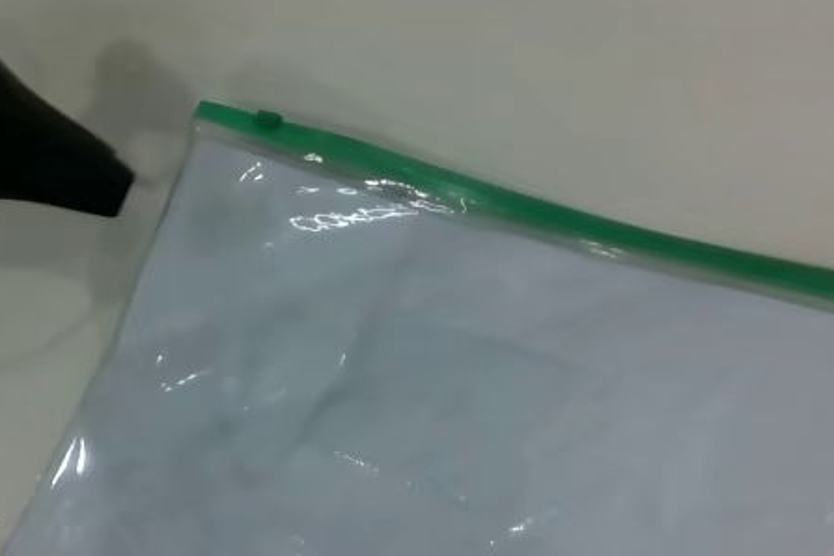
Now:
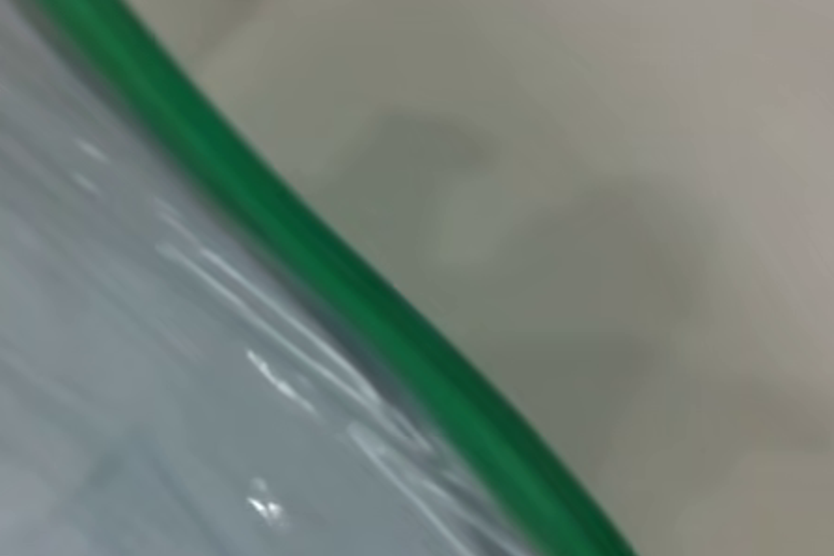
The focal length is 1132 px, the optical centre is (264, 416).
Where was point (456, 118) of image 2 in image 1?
[401, 104]
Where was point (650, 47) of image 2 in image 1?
[480, 35]
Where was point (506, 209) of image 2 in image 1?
[445, 134]
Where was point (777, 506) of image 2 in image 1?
[614, 199]
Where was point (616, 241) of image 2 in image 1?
[501, 125]
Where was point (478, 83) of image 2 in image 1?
[404, 84]
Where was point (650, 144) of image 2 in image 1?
[498, 77]
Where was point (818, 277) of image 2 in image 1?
[595, 101]
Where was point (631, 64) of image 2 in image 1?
[474, 46]
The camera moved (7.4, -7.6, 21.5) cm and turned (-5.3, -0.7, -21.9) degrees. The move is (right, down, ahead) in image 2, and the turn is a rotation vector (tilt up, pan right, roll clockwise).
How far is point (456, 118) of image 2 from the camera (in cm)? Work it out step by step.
In image 1: (401, 104)
Lens distortion: small
Corrected for the turn = (401, 104) rotated by (5.3, 0.7, 21.9) degrees = (549, 69)
Parallax in x = 549 - 456 = 93 px
Pixels from centre = 549 - 264 = 285 px
Depth = (focal length * move right - pixels from centre * move ahead) / parallax = (1132 * 7.4 - 285 * 21.5) / 93 = (8376.8 - 6127.5) / 93 = 2249.3 / 93 = 24.2 cm
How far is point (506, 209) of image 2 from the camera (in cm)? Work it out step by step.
In image 1: (445, 134)
Lens distortion: small
Corrected for the turn = (445, 134) rotated by (5.3, 0.7, 21.9) degrees = (578, 116)
Parallax in y = 116 - 209 = -93 px
Pixels from centre = 116 - 416 = -300 px
Depth = (focal length * move down - pixels from centre * move ahead) / parallax = (1132 * (-7.6) - (-300) * 21.5) / (-93) = (-8603.2 - (-6450)) / (-93) = -2153.2 / (-93) = 23.2 cm
